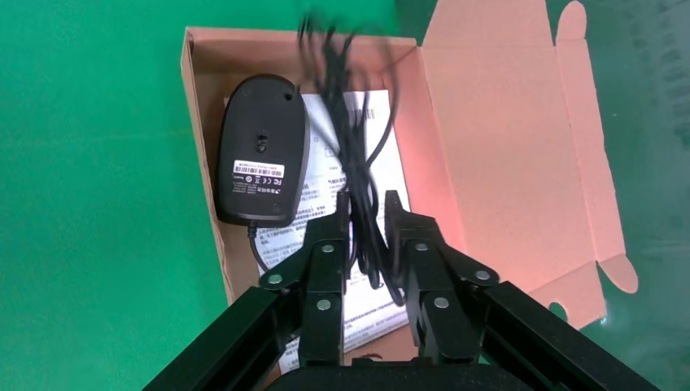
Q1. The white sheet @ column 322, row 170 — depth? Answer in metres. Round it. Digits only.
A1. 0.28

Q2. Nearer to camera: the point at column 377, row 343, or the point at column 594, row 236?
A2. point at column 377, row 343

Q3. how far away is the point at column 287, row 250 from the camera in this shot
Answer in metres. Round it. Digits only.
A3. 0.27

